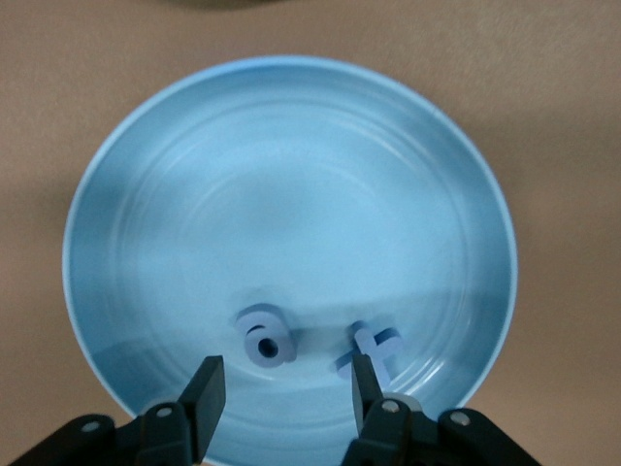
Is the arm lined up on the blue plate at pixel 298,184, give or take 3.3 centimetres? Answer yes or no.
no
